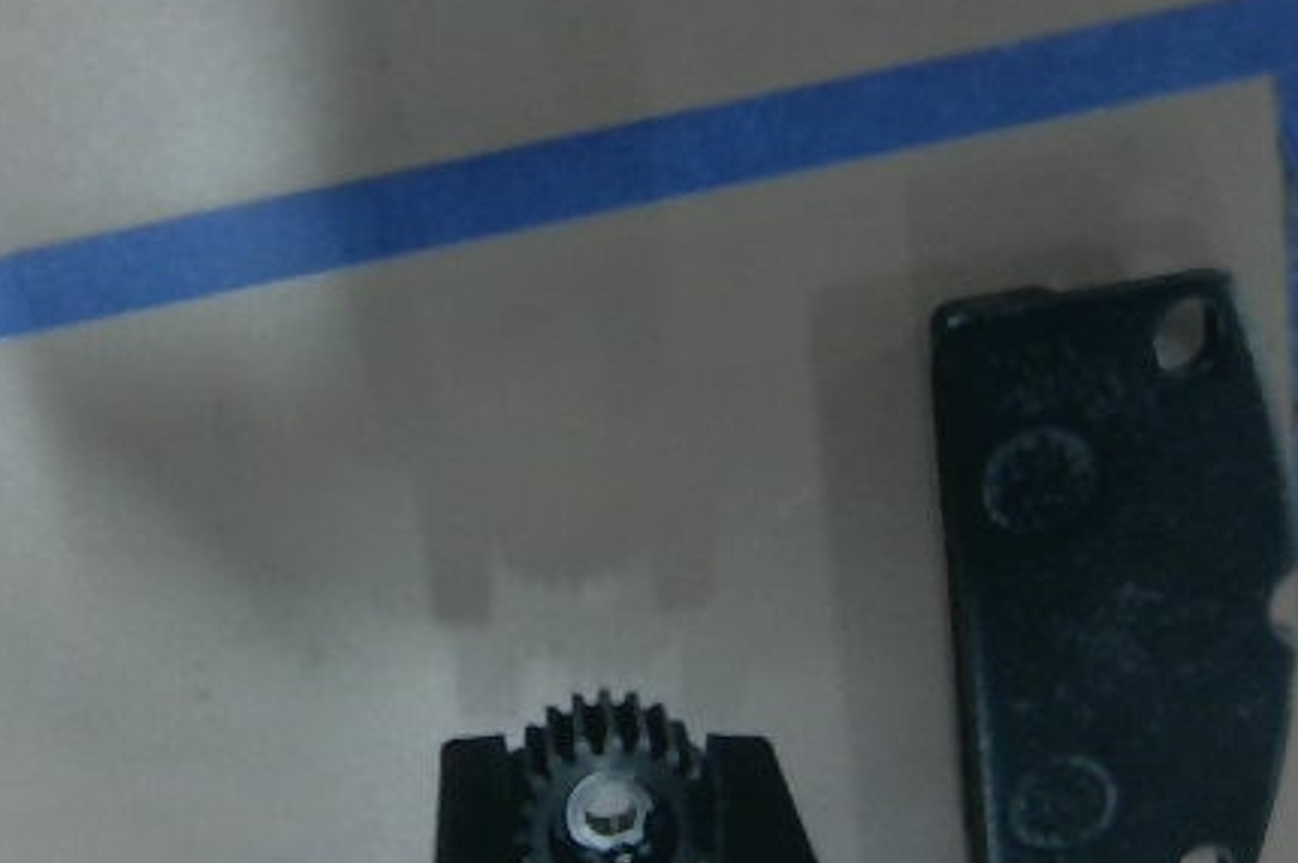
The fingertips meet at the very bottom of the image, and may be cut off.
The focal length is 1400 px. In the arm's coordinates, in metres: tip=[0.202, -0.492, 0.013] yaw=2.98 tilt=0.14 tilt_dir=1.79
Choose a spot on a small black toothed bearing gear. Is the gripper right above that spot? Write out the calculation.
Small black toothed bearing gear: at (614, 825)
Going straight down, the gripper lands at: (605, 824)
Offset right in the image ≈ 0.000 m
Offset up in the image ≈ 0.004 m
Image right, in the arm's axes = (cos(yaw), sin(yaw)) = (cos(2.98), sin(2.98)) = (-0.987, 0.161)
Image up, in the arm's axes = (-sin(yaw), cos(yaw)) = (-0.161, -0.987)
Move = offset right · image right + offset up · image up = 0.000 · (-0.987, 0.161) + 0.004 · (-0.161, -0.987) = (-0.001, -0.004) m
New position = tip + move = (0.202, -0.492) + (-0.001, -0.004) = (0.201, -0.496) m
Length of the move = √((-0.001)² + (-0.004)²) = 0.004 m
Lined up (within 0.02 m)? 0.004 < 0.02, so yes
